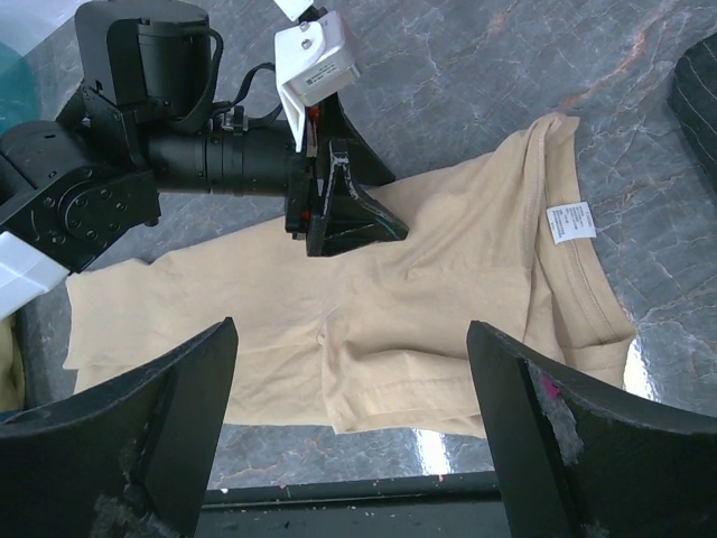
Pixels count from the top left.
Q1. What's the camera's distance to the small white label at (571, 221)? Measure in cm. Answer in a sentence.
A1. The small white label at (571, 221) sits 33.2 cm from the camera.

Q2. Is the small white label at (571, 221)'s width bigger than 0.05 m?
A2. No

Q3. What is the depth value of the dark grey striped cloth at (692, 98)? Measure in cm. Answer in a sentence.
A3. Looking through the camera, the dark grey striped cloth at (692, 98) is about 28.6 cm away.

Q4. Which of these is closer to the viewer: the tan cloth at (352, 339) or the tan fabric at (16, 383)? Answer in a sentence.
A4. For the tan cloth at (352, 339) versus the tan fabric at (16, 383), closer to the camera is the tan cloth.

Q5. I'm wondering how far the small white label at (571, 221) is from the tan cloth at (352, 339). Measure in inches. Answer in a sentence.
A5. The actual distance between the tan cloth at (352, 339) and the small white label at (571, 221) is close to 8.1 in.

